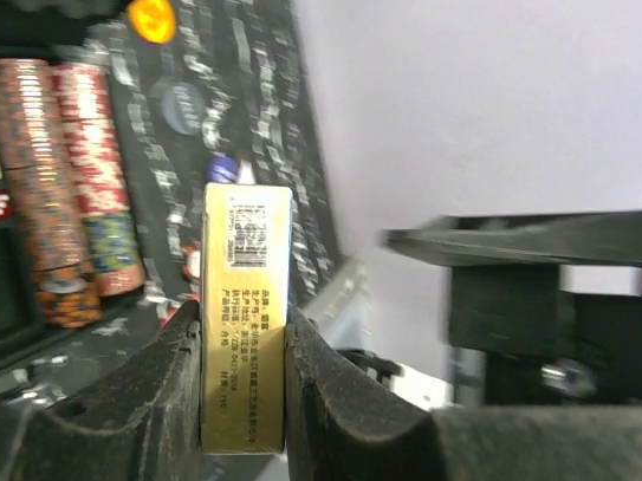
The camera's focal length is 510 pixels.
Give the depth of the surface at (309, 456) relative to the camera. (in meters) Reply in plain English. The camera sees the surface at (309, 456) at a depth of 0.078 m.
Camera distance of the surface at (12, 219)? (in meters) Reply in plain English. The image puts the surface at (12, 219) at a depth of 0.305 m.
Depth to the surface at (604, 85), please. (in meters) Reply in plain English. The range from the camera to the surface at (604, 85) is 0.650 m.
